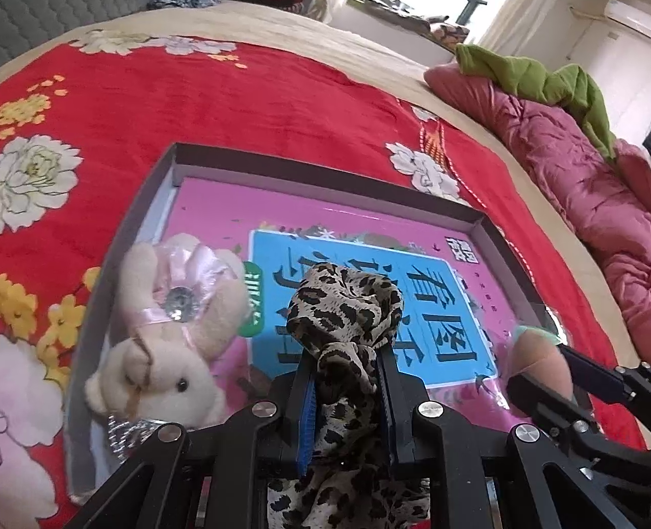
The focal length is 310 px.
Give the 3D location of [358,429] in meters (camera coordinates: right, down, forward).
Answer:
(0.010, 0.053, 0.091)

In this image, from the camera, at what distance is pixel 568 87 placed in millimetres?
688

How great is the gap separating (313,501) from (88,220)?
194 millimetres

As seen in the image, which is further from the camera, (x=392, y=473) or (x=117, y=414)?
(x=117, y=414)

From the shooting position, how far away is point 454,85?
2.715 feet

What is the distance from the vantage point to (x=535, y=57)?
2128mm

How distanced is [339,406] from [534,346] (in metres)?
0.12

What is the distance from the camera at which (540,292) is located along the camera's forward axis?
293 millimetres

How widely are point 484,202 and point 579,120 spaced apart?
839 millimetres

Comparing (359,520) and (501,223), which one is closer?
(359,520)

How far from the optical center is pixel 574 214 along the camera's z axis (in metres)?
0.60

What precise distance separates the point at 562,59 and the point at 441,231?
3.60 m

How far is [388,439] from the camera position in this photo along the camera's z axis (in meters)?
0.07

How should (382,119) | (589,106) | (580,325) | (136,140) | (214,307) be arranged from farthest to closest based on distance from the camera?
(589,106)
(382,119)
(580,325)
(136,140)
(214,307)

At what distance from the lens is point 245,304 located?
0.13 m

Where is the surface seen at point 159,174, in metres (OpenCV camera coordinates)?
(-0.112, -0.060, 0.184)

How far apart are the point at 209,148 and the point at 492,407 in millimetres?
269

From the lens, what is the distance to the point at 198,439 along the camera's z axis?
7.0 cm

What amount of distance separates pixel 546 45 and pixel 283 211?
141.41 inches

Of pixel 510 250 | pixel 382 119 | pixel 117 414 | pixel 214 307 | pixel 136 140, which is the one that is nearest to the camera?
pixel 117 414

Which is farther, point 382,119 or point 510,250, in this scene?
point 382,119

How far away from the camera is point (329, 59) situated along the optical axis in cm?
64.6

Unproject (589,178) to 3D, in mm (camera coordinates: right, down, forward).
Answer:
(715, -242, 611)
